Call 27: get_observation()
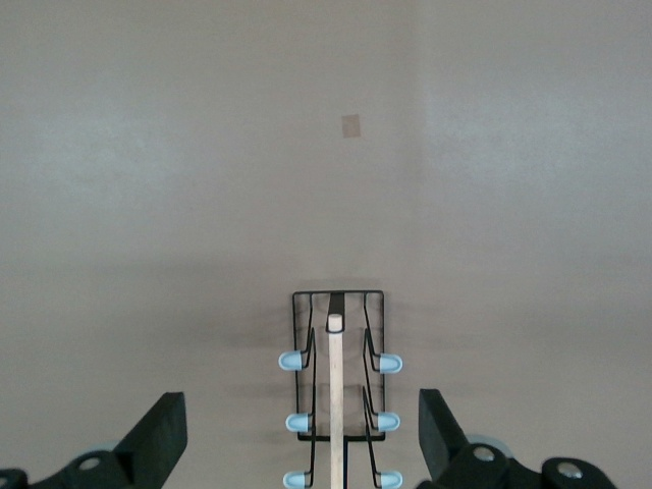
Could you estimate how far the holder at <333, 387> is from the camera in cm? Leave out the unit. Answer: 40.6
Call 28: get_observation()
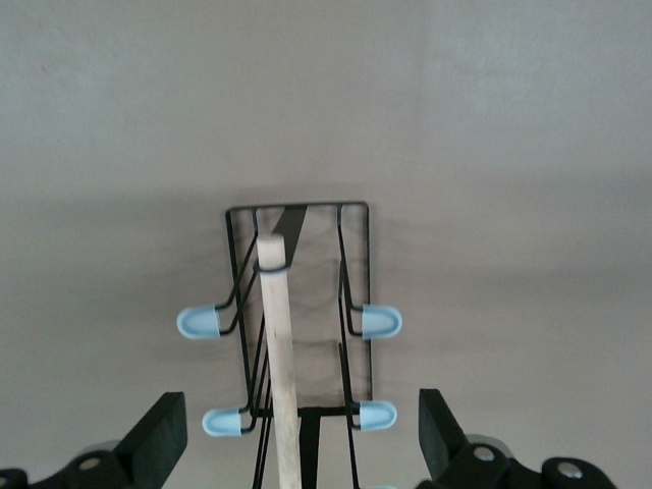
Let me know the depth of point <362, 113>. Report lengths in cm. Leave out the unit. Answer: 34.1
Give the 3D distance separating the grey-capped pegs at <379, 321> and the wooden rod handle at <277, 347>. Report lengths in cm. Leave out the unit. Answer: 6.4
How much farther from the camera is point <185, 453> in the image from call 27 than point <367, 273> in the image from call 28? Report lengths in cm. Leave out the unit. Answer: 22.8
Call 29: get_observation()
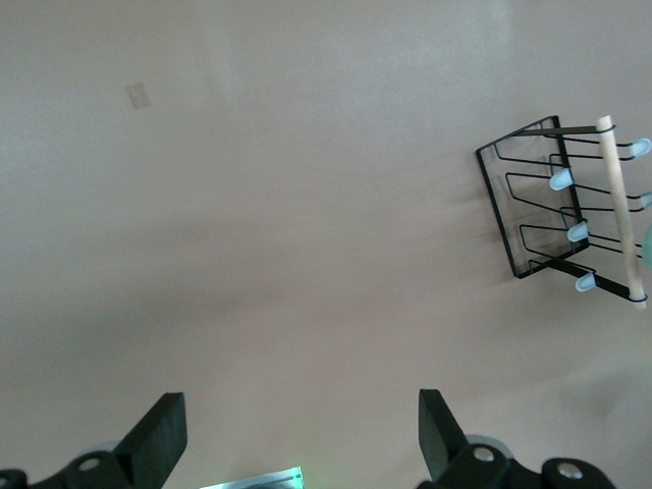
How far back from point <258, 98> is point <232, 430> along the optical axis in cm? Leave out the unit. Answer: 13.0
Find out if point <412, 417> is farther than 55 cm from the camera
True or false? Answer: True
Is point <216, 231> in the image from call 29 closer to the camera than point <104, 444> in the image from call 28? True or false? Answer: False
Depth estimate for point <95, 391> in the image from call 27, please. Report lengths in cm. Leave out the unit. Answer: 60.6
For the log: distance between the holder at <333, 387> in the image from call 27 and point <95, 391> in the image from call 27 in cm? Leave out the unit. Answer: 42.5
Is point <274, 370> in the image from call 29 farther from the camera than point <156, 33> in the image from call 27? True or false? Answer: True
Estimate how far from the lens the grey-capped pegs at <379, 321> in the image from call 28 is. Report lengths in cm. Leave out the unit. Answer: 23.7
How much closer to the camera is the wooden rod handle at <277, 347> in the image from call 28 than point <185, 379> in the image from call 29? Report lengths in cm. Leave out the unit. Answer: 41.5
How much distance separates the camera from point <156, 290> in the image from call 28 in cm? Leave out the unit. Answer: 39.2
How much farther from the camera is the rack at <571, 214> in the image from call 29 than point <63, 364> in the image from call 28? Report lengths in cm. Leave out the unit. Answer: 20.2
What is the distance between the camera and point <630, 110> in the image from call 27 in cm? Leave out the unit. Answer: 51.9
